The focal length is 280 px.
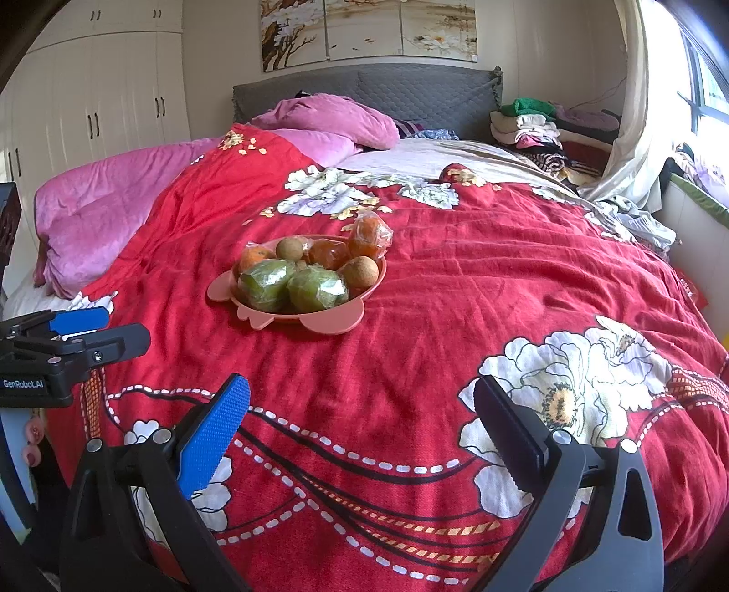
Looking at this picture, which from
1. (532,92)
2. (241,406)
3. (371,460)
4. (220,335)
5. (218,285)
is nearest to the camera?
(241,406)

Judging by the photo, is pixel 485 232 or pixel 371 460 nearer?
pixel 371 460

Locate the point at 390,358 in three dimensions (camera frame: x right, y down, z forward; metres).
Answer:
(0.019, 0.037, 0.177)

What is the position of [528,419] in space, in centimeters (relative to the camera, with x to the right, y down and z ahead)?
(5.3, 3.8, 7.1)

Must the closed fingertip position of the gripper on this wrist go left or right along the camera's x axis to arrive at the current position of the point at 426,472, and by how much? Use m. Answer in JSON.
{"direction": "right", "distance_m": 0.031}

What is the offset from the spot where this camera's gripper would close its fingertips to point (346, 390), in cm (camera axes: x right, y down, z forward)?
(-1.0, 1.8, 3.5)

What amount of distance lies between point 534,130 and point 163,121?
301.2cm

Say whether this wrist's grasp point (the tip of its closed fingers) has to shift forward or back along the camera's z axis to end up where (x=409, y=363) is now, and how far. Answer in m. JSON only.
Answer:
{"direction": "forward", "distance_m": 0.042}

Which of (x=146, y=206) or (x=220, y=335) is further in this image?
(x=146, y=206)

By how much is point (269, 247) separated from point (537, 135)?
165.9 centimetres

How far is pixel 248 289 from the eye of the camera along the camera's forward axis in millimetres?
214

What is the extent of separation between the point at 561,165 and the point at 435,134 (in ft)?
2.736

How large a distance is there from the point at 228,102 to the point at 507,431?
2902 millimetres

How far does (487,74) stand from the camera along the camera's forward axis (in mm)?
1374

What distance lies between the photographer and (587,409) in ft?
0.385

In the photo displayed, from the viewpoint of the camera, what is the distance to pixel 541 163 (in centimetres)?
117.2

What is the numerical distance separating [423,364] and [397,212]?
0.809ft

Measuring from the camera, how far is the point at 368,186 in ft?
1.616

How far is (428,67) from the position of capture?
1.458 metres

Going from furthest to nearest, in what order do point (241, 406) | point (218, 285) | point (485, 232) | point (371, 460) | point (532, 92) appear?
point (532, 92), point (485, 232), point (218, 285), point (371, 460), point (241, 406)

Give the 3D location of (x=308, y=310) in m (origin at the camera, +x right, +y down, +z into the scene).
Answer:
(-0.040, 0.008, 0.210)

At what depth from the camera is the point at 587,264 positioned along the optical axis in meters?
0.227

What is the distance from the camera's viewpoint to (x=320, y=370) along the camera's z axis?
179 mm

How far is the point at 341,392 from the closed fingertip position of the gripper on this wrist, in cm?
4.1

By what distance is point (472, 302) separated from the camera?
0.675 feet

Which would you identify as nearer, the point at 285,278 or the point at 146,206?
the point at 285,278

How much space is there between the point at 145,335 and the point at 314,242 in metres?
0.177
